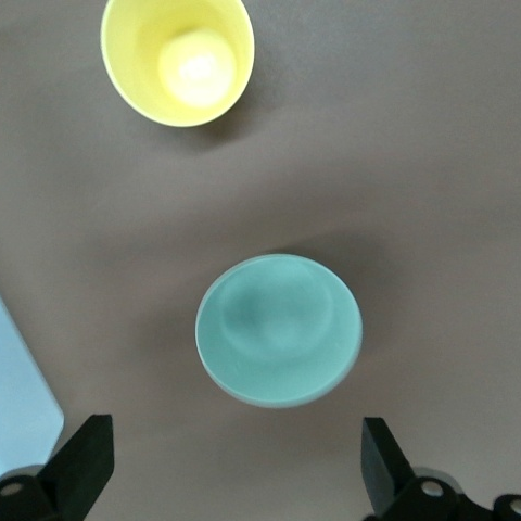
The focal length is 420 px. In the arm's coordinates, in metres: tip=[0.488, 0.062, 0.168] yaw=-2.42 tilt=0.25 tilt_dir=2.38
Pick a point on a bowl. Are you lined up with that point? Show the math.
Bowl: at (279, 329)
Spot straight below the gripper: (247, 269)
Offset right in the image ~ 0.025 m
Offset up in the image ~ -0.054 m
Image right, in the arm's axes = (cos(yaw), sin(yaw)) = (cos(-2.42), sin(-2.42)) = (-0.751, -0.661)
Image up, in the arm's axes = (-sin(yaw), cos(yaw)) = (0.661, -0.751)
Move = offset right * image right + offset up * image up = 0.025 * (-0.751, -0.661) + (-0.054) * (0.661, -0.751) = (-0.054, 0.024) m
New position = tip + move = (0.488, 0.062) + (-0.054, 0.024) = (0.434, 0.086) m
Distance to move = sqrt((-0.054)**2 + 0.024**2) = 0.059 m
Lined up (within 0.02 m)? 0.059 >= 0.02, so no
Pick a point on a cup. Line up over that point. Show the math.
Cup: at (178, 54)
Spot straight below the gripper: (247, 269)
Offset right in the image ~ -0.041 m
Offset up in the image ~ 0.156 m
Image right, in the arm's axes = (cos(yaw), sin(yaw)) = (cos(-2.42), sin(-2.42)) = (-0.751, -0.661)
Image up, in the arm's axes = (-sin(yaw), cos(yaw)) = (0.661, -0.751)
Move = offset right * image right + offset up * image up = -0.041 * (-0.751, -0.661) + 0.156 * (0.661, -0.751) = (0.134, -0.090) m
New position = tip + move = (0.488, 0.062) + (0.134, -0.090) = (0.622, -0.028) m
Distance to move = sqrt(0.134**2 + (-0.090)**2) = 0.161 m
Lined up to begin with (within 0.02 m)? 0.161 >= 0.02, so no
